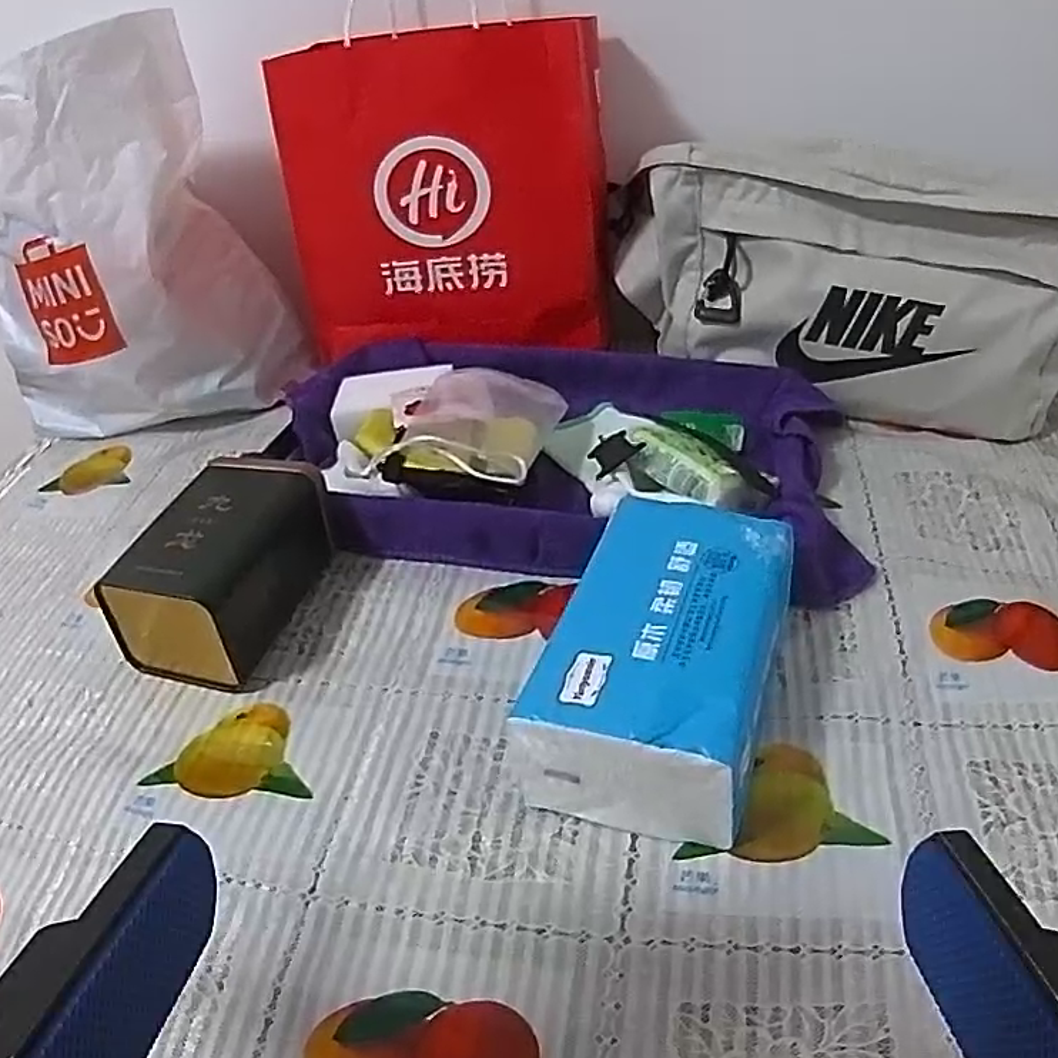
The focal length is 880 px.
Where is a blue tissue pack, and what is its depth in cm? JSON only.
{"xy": [632, 725], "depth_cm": 31.9}
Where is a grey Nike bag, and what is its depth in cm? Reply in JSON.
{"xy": [934, 300], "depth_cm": 53.5}
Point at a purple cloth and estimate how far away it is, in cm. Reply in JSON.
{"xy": [545, 531], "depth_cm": 46.8}
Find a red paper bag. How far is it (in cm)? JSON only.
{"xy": [442, 157], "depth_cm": 56.3}
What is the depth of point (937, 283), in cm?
53.3
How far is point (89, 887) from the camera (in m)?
0.332
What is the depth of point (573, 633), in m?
0.360
